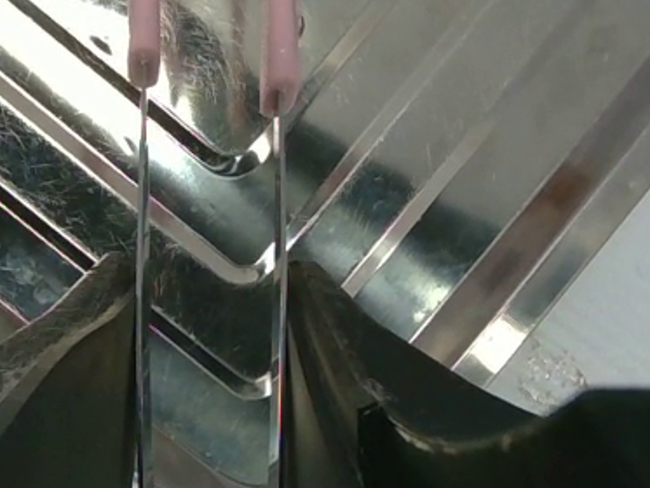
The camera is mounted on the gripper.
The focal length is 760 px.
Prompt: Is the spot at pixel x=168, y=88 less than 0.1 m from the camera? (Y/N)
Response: N

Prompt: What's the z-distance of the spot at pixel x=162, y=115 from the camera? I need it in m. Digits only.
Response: 0.202

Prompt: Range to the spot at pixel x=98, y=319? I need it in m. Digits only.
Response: 0.096

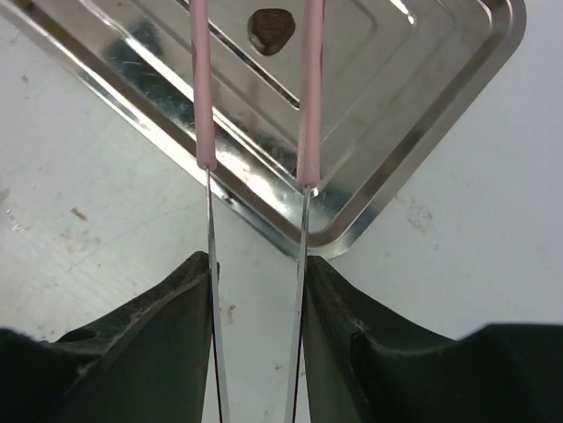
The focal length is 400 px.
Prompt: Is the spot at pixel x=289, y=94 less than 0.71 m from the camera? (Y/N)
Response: Y

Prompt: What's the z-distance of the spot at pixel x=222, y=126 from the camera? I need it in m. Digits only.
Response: 0.280

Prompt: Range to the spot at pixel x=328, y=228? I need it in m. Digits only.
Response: 0.294

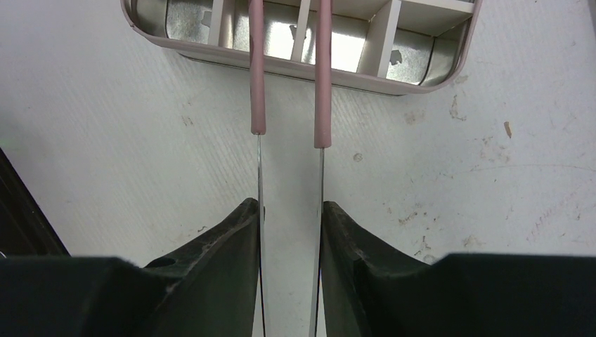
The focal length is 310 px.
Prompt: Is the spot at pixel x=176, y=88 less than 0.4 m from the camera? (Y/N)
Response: Y

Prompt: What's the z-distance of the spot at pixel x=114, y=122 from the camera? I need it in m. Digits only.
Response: 0.222

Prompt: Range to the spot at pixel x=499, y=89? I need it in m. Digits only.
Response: 0.213

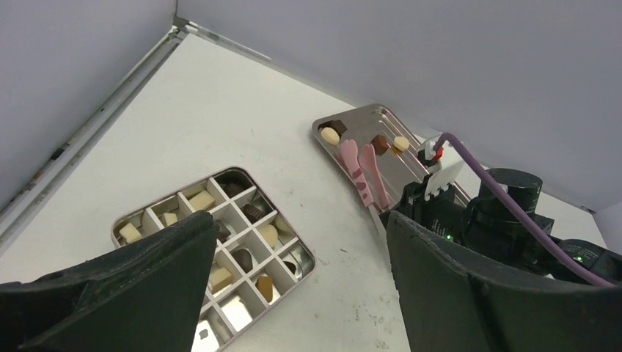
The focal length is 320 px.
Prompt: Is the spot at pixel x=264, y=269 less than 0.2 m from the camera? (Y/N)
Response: N

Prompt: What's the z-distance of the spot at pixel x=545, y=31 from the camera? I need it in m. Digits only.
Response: 0.562

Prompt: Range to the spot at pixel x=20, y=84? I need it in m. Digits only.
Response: 0.356

